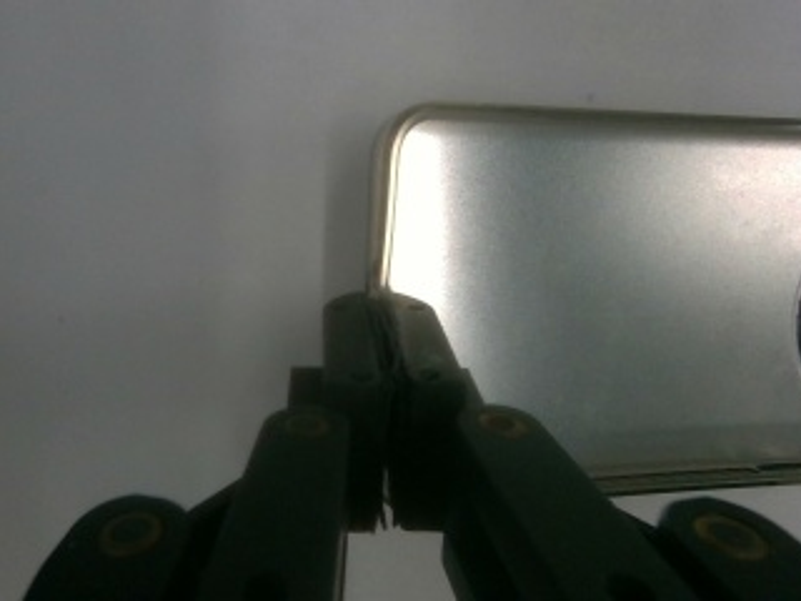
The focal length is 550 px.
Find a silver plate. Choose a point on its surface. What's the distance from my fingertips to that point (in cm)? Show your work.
Where the fingertips would meet: pixel (367, 332), depth ≈ 11.2 cm
Silver plate: pixel (607, 239), depth ≈ 10.3 cm
Forward = object depth − fingertip depth = 10.3 − 11.2 = -0.9 cm
Right of the fingertips ≈ 4.5 cm
Down from the fingertips ≈ -1.8 cm
Straight-line distance = √(forward² + right² + down²) = √((-0.9)² + 4.5² + (-1.8)²) = 4.9 cm
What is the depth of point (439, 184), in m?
0.095
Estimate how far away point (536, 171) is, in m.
0.097
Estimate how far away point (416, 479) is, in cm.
7.7
